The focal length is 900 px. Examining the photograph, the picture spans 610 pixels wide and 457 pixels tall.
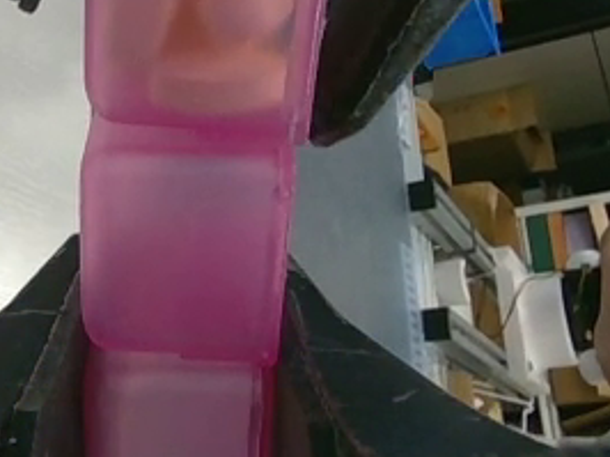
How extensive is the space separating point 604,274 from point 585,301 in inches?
2.35

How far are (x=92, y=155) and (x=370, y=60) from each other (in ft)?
0.107

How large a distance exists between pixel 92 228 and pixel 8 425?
0.095 feet

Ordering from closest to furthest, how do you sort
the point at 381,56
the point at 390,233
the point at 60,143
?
1. the point at 381,56
2. the point at 60,143
3. the point at 390,233

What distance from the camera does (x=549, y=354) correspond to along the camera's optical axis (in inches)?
42.22

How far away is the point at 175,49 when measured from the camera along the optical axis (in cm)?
9.1

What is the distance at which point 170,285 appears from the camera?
0.101 meters

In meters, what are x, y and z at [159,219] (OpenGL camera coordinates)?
(-0.016, 0.001, -0.098)

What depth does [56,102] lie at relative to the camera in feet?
1.198

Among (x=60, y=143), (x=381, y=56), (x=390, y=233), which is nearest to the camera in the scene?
(x=381, y=56)

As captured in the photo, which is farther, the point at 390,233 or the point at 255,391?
the point at 390,233

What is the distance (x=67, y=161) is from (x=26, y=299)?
26.7 cm

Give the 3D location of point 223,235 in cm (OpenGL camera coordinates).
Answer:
(-0.9, -0.1, -9.9)

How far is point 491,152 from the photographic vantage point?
4.318 m

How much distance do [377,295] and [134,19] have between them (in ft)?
2.123

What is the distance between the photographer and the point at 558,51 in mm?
4298

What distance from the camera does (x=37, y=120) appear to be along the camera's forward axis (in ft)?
1.152

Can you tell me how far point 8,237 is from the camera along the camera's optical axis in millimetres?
323

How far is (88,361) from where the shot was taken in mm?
106

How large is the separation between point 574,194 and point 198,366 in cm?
461.5

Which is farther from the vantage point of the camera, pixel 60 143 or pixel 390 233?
pixel 390 233

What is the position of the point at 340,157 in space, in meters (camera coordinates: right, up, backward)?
(0.026, 0.056, -0.708)
